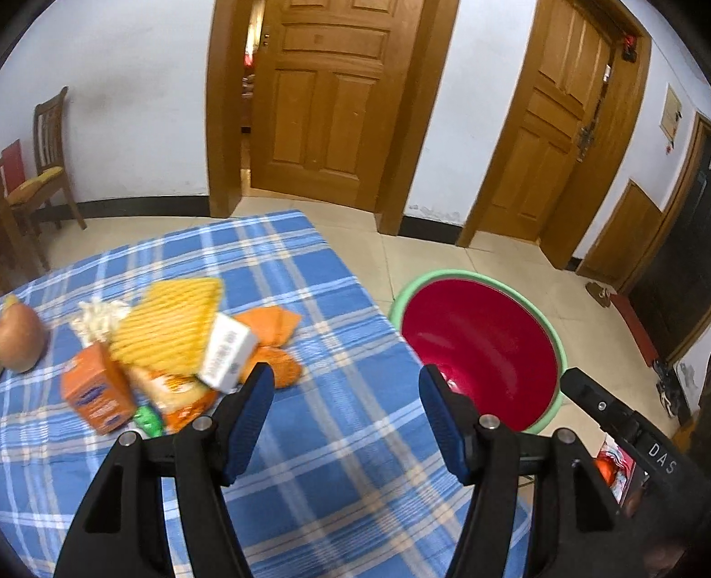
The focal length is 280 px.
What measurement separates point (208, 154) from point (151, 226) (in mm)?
521

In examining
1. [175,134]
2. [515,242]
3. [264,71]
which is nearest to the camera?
[175,134]

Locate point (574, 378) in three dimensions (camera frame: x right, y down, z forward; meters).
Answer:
(0.140, 0.056, 0.130)

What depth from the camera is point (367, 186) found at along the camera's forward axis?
1.473 metres

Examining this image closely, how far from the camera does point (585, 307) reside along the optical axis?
1.381m

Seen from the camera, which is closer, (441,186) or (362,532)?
(362,532)

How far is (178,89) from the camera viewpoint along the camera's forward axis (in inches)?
31.79

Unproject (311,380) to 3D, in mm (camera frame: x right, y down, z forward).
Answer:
(-35, 73, 212)

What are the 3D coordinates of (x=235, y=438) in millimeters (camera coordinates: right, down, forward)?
(-36, 45, 70)

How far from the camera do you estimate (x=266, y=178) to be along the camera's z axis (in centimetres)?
150.8

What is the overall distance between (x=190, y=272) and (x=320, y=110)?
1317mm

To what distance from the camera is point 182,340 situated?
152 millimetres

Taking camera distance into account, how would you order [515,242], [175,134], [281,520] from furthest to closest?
[515,242], [175,134], [281,520]

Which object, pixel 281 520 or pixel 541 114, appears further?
pixel 541 114

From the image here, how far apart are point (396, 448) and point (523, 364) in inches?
11.26

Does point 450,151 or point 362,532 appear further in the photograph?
point 450,151

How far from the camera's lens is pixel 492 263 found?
4.802 ft

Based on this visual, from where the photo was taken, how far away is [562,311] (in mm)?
1298

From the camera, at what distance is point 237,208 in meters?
1.396

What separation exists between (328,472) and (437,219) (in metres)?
1.403

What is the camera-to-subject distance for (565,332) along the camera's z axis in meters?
1.166

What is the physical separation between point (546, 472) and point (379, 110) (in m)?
1.467

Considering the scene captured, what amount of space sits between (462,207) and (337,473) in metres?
1.428
